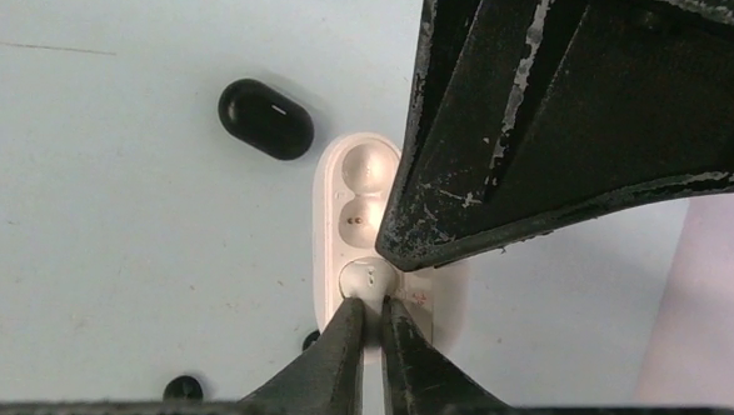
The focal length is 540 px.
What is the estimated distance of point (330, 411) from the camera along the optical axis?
0.071 meters

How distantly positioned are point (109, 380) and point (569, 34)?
0.345 meters

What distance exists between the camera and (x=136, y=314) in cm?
34.3

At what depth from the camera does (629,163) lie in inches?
3.61

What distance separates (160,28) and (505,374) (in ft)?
1.378

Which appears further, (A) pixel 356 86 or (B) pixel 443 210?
(A) pixel 356 86

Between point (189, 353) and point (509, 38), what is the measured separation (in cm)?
32.6

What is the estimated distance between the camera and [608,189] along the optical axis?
3.75 inches

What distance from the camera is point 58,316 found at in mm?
321

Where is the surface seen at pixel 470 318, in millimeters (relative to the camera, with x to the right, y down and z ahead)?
(95, 102, 486)

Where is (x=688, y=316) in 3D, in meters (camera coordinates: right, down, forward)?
(0.380, 0.129, 0.618)

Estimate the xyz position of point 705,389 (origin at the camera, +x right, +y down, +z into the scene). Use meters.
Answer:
(0.379, 0.203, 0.578)

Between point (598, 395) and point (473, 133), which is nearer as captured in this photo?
point (473, 133)

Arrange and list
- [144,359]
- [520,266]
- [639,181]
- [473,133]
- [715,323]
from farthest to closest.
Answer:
[715,323]
[520,266]
[144,359]
[473,133]
[639,181]

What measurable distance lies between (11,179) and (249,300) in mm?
161

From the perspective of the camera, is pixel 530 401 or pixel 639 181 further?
pixel 530 401

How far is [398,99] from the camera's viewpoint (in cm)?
42.8

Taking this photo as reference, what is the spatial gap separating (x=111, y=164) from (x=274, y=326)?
0.156 m

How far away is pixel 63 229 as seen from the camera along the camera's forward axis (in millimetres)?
320

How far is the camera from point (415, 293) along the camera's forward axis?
140mm

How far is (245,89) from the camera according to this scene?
1.137 ft

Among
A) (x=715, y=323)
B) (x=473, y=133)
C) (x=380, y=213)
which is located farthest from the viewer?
(x=715, y=323)

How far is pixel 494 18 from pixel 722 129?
0.044 metres
